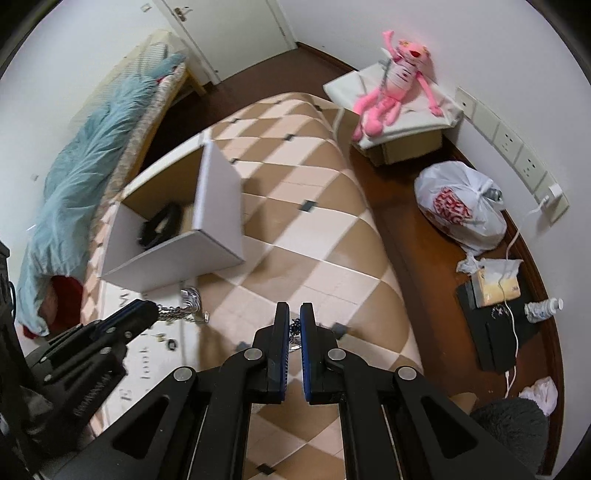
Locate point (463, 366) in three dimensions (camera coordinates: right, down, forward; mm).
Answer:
(445, 301, 415)

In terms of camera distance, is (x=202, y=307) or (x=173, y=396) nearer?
(x=173, y=396)

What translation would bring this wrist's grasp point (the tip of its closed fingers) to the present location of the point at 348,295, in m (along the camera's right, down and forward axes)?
(0.042, -0.002, 0.045)

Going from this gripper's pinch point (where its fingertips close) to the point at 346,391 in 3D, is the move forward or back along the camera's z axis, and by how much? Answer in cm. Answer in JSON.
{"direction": "back", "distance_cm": 7.3}

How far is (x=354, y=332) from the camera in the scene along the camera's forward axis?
6.33 inches

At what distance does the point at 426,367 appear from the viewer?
1.506ft

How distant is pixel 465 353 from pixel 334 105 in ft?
2.179

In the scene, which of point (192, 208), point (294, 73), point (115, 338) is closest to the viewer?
point (115, 338)

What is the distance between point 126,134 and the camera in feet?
2.116

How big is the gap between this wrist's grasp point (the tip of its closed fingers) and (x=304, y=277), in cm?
6.6

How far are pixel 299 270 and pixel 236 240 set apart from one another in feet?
0.224

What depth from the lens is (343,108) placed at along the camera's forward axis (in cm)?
37.0

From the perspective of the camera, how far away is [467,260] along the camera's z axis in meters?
0.495

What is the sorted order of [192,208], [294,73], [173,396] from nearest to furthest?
[173,396], [192,208], [294,73]

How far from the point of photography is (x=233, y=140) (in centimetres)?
32.0

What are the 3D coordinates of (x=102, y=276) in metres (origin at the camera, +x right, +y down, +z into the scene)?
(-0.229, 0.030, 0.199)

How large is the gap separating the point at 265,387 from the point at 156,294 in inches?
9.80

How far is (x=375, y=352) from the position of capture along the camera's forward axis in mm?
149

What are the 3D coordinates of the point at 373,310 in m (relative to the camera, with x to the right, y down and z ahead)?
(0.061, 0.045, 0.162)

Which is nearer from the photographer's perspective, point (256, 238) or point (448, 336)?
point (256, 238)

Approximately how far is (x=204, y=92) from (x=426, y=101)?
2111mm

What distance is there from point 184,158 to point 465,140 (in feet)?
2.505

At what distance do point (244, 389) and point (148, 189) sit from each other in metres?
0.291

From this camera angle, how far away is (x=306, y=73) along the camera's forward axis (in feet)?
4.132

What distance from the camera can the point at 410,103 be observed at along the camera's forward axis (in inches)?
22.24

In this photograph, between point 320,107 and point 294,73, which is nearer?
point 320,107

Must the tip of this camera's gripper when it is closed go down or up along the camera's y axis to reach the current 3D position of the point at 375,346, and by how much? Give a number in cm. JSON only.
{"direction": "down", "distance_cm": 3.4}
